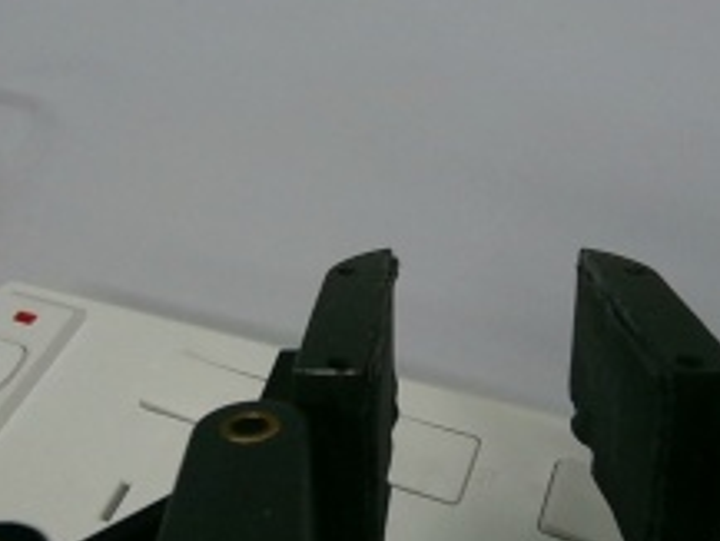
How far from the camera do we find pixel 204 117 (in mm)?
266

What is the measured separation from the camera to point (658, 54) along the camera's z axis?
23.0cm

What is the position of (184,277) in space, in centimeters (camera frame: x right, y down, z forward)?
(-5.1, 0.2, 21.6)

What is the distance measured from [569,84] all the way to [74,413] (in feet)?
0.571

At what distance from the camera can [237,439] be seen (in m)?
0.070

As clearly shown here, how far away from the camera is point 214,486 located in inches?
2.50

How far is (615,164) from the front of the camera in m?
0.203

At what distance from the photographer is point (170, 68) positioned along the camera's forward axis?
0.294 m

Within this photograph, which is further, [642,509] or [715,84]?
[715,84]

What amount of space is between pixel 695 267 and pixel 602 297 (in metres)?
0.100

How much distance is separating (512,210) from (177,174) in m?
0.115

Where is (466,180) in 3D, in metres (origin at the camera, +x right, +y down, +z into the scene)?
(0.032, -0.027, 0.214)

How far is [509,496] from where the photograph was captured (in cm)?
12.6

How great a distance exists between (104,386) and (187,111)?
0.137 meters

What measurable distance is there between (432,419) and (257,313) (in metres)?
0.076

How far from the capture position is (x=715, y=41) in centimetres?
22.8

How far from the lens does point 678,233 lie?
183mm

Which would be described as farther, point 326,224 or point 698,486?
point 326,224

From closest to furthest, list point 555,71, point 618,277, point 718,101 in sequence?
point 618,277
point 718,101
point 555,71

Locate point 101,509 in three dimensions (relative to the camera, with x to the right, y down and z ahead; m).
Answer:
(-0.050, 0.046, 0.145)

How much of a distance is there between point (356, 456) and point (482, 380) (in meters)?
0.099

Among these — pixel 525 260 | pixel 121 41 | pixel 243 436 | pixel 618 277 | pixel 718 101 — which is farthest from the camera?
pixel 121 41

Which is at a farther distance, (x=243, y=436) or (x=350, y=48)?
(x=350, y=48)
